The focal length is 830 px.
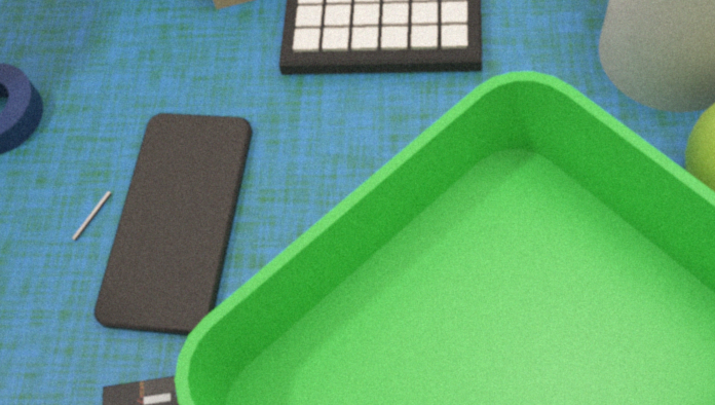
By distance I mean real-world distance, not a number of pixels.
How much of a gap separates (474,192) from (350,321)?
10.5 centimetres

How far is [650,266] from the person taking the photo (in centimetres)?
45.6

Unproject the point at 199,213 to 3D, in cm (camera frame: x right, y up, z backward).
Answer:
(-9.4, -0.6, -49.3)

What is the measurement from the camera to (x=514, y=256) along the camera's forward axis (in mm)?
466

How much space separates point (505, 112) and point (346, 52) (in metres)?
0.122

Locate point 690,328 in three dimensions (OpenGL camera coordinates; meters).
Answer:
(0.175, -0.066, -0.438)

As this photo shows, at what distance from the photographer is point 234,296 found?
0.396 meters

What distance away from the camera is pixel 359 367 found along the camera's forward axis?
0.447 metres

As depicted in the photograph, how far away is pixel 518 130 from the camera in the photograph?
47.8 centimetres

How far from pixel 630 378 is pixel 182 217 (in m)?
0.266

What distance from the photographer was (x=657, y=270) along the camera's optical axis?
454mm

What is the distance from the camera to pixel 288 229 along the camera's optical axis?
0.492 m

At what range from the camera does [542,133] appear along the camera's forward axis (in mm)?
472

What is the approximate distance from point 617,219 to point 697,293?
0.188 ft
